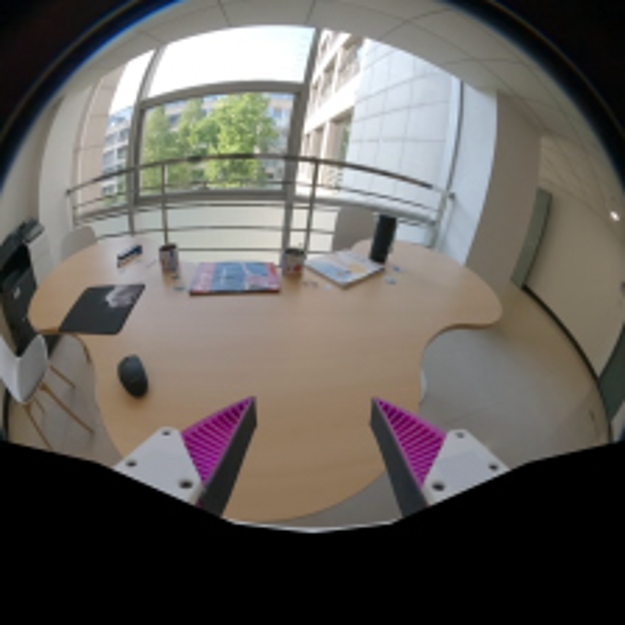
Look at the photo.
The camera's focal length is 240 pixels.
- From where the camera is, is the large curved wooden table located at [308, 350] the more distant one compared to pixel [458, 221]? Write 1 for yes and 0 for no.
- 0
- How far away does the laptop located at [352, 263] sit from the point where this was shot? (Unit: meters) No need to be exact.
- In this image, the depth of the laptop located at [352, 263] is roughly 0.94m.
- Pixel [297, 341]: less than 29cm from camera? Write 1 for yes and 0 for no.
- 0
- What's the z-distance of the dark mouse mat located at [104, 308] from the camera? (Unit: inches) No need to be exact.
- Looking through the camera, the dark mouse mat located at [104, 308] is about 21in away.
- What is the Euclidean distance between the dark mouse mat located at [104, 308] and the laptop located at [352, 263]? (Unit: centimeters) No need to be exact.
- Going straight from the dark mouse mat located at [104, 308] to the laptop located at [352, 263] covers 90cm.
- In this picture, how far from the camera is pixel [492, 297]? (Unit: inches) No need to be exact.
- The distance from the camera to pixel [492, 297] is 37in.
